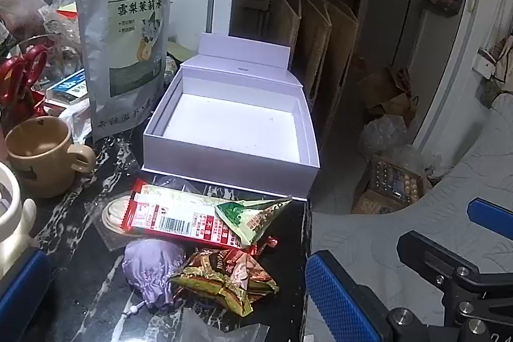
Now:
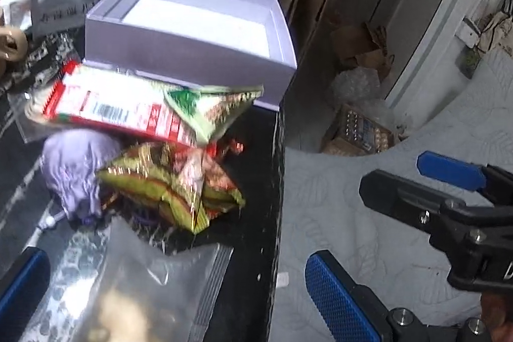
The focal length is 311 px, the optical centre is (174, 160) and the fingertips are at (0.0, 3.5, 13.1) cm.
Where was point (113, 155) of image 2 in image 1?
[180, 259]
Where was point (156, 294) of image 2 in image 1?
out of view
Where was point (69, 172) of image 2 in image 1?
[148, 274]
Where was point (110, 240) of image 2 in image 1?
[181, 322]
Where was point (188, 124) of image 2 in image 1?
[235, 232]
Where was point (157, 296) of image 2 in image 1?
out of view
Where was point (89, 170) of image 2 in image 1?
[163, 272]
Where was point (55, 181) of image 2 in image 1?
[138, 281]
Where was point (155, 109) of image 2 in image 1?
[209, 220]
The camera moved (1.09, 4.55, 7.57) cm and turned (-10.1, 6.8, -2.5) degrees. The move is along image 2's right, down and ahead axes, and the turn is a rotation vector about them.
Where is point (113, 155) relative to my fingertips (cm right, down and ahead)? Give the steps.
Same point in image 1: (180, 259)
Lens distortion: too large to triangulate
Depth ≈ 22.0 cm
Right of the camera = (x - centre x) × depth / focal length = (113 - 174) × 22.0 / 311 = -4.3 cm
Down from the camera = (y - centre y) × depth / focal length = (155 - 160) × 22.0 / 311 = -0.4 cm
Offset = (right, down, depth) - fingertips = (-4.3, -0.4, 22.0) - (0.0, 3.5, 13.1) = (-4.3, -3.9, 8.9) cm
Is that point where the fingertips would close? no
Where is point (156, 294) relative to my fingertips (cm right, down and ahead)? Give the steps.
Same point in image 1: out of view, so can't triangulate
Depth ≈ 18.3 cm
Right of the camera ≈ -1.2 cm
Down from the camera ≈ 8.5 cm
Offset = (right, down, depth) - fingertips = (-1.2, 8.5, 18.3) - (0.0, 3.5, 13.1) = (-1.2, 5.0, 5.2) cm
Is that point where the fingertips would close? no
